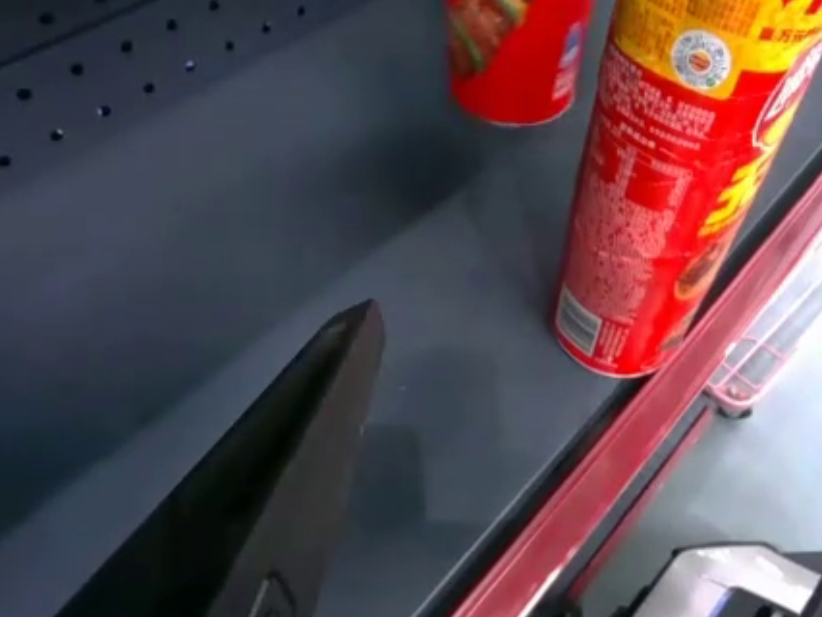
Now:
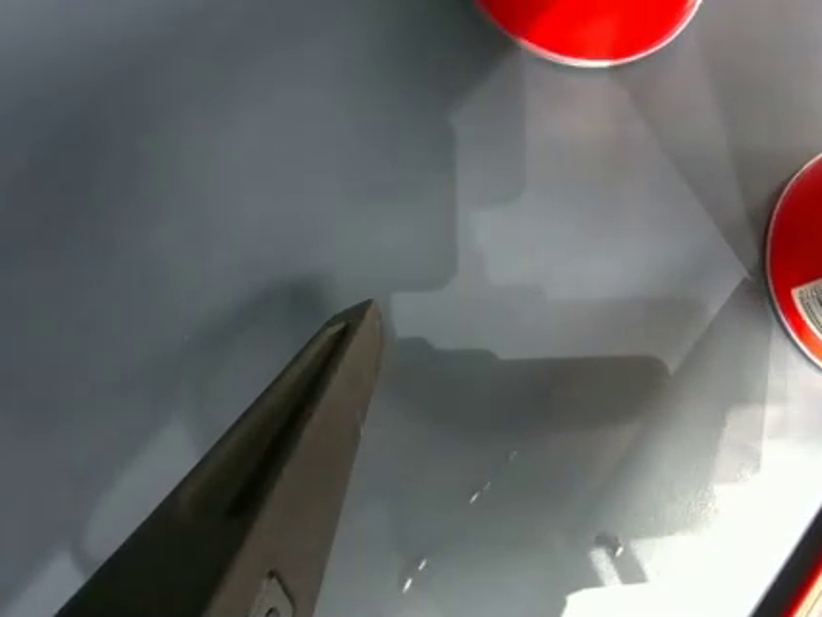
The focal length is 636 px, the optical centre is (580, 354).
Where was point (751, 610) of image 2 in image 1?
[546, 470]
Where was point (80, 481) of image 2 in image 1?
[196, 372]
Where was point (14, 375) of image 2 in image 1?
[178, 324]
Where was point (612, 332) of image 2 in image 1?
[478, 325]
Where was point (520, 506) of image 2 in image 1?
[418, 402]
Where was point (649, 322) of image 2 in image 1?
[498, 322]
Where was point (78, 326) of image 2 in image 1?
[212, 306]
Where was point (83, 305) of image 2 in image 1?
[217, 298]
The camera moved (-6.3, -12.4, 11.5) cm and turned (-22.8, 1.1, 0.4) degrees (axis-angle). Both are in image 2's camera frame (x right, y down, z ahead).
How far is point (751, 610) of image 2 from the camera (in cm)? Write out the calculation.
Match in image 1: (546, 470)
Lens distortion: small
Corrected for the turn = (546, 470) rotated by (22.8, -1.1, -0.4) degrees = (533, 214)
Shift in y = 214 - 610 = -396 px
Pixels from centre = 214 - 354 = -140 px
Depth = (focal length * move down - pixels from centre * move ahead) / shift = (636 * (-12.4) - (-140) * 11.5) / (-396) = (-7886.4 - (-1610)) / (-396) = -6276.4 / (-396) = 15.8 cm
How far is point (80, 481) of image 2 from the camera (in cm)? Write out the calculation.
Match in image 1: (196, 372)
Lens distortion: small
Corrected for the turn = (196, 372) rotated by (22.8, -1.1, -0.4) degrees = (150, 109)
Shift in y = 109 - 481 = -372 px
Pixels from centre = 109 - 354 = -245 px
Depth = (focal length * move down - pixels from centre * move ahead) / shift = (636 * (-12.4) - (-245) * 11.5) / (-372) = (-7886.4 - (-2817.5)) / (-372) = -5068.9 / (-372) = 13.6 cm
